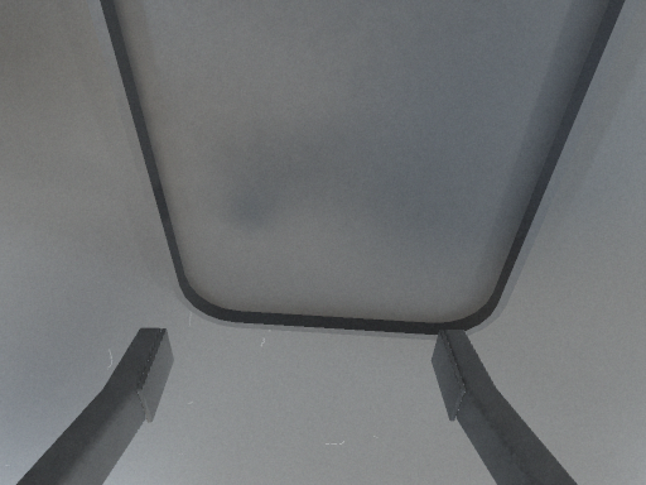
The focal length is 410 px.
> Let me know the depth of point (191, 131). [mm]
138mm.
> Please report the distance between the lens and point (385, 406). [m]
0.242m.
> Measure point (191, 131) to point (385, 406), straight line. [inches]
7.5in.
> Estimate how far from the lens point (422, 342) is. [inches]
8.0in.
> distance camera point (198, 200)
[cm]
15.5cm.
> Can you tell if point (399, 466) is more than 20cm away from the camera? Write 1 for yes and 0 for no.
1
